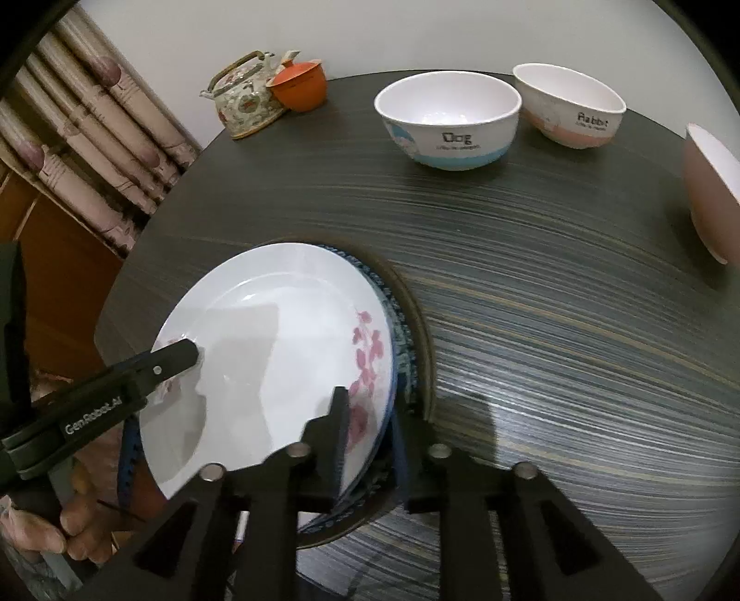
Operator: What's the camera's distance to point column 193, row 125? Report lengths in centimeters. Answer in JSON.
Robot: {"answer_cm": 59.3}
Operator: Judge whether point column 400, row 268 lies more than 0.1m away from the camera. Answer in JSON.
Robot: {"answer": true}
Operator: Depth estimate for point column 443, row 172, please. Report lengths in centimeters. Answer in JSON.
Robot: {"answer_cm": 20.6}
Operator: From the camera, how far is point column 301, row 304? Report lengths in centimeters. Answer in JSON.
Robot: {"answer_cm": 16.1}
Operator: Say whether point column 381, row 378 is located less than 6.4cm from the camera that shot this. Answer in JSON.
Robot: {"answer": false}
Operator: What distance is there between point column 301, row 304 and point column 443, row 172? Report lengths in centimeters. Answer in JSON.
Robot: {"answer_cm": 15.7}
